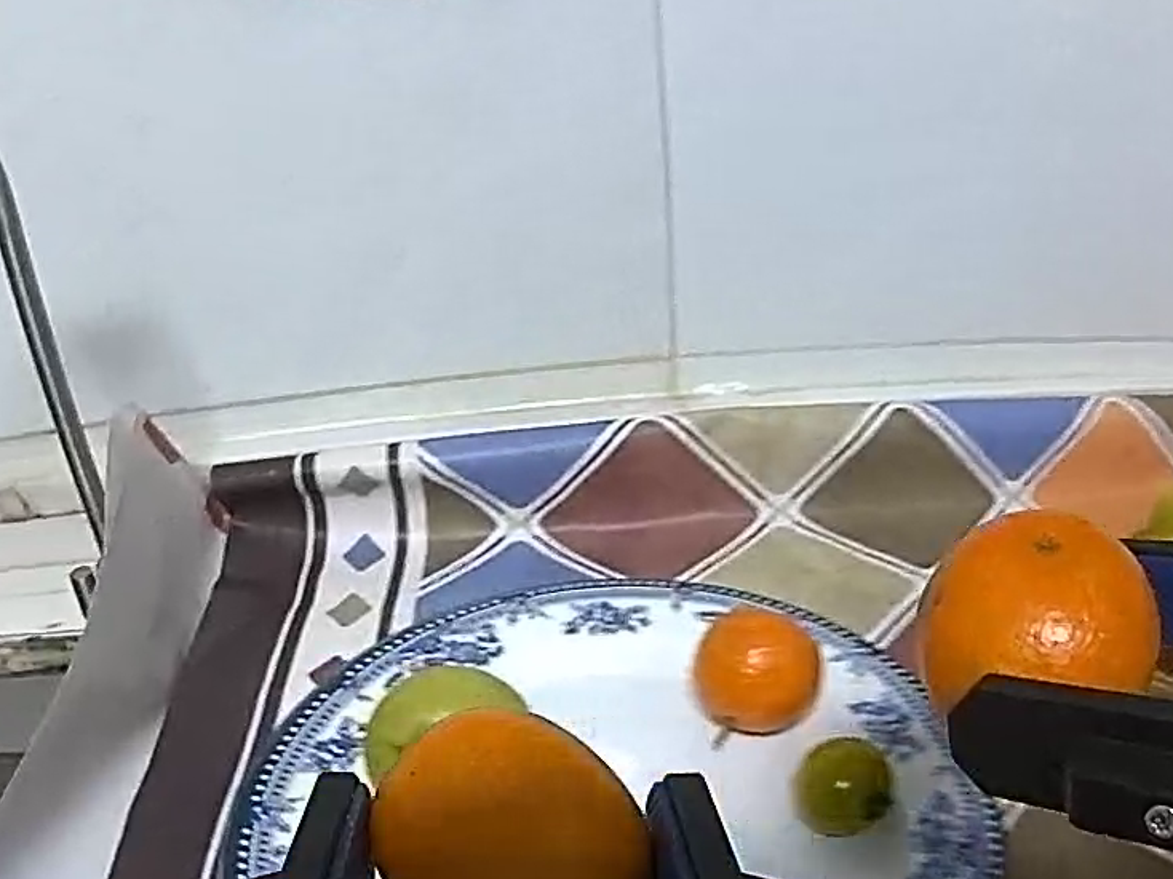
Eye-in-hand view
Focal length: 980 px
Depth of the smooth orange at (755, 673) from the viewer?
Roughly 283 millimetres from the viewpoint.
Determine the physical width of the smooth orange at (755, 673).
About 39 millimetres, judging by the image.
